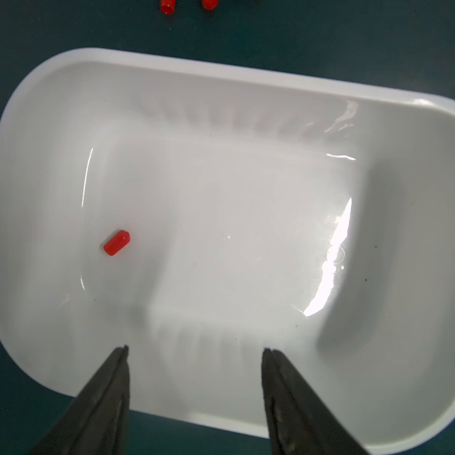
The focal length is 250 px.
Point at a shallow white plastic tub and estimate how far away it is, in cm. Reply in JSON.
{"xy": [317, 206], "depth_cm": 17.6}
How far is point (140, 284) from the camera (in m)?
0.189
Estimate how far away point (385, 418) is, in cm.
14.8
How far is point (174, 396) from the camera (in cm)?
15.8
